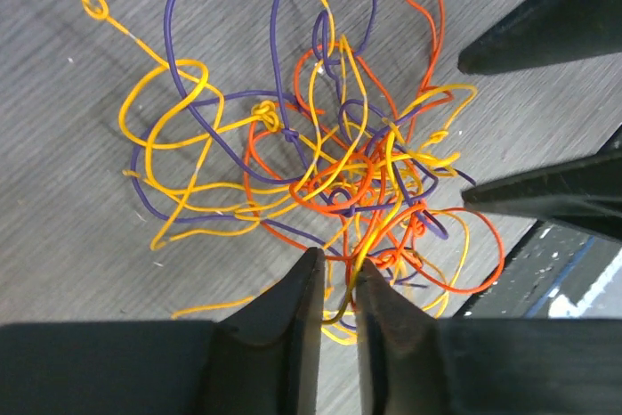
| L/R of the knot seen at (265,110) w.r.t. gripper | Left. |
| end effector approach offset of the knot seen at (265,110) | 2.4 inches. |
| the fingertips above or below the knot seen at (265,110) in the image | Below. |
